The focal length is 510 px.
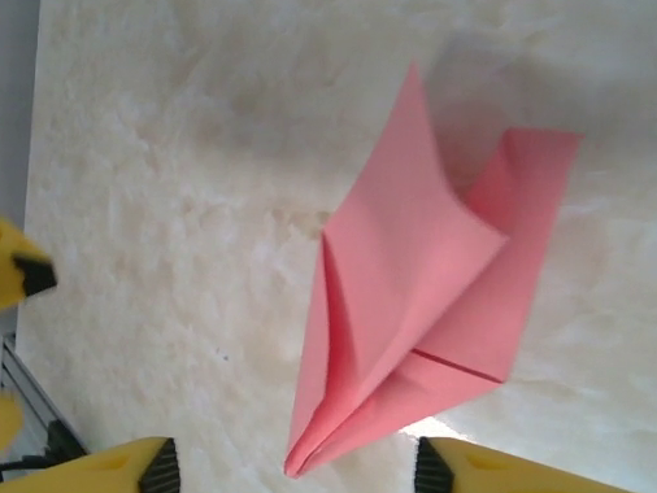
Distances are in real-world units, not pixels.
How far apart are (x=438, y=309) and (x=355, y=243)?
0.07m

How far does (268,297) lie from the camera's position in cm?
29.6

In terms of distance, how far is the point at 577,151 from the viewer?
0.611 ft

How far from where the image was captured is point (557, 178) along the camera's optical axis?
7.49 inches

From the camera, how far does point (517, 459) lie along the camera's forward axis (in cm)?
7.9

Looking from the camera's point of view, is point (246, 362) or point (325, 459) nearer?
point (325, 459)

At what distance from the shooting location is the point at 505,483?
0.07 meters

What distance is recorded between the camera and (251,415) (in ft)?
1.00

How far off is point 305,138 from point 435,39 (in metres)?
0.08

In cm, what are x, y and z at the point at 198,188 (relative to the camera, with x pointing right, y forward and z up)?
(-9.0, 34.7, 3.9)

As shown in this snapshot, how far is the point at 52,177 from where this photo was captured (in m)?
0.54

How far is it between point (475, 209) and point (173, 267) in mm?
237

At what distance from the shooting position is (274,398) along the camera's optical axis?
0.29 m

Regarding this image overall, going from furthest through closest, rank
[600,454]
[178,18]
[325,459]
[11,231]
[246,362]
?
[178,18] > [246,362] > [325,459] > [11,231] > [600,454]

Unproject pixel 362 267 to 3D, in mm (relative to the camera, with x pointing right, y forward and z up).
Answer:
(15, 230, -10)

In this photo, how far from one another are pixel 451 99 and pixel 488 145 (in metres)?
0.03

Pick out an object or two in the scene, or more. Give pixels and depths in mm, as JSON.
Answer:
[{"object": "paper", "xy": [431, 289], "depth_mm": 169}]
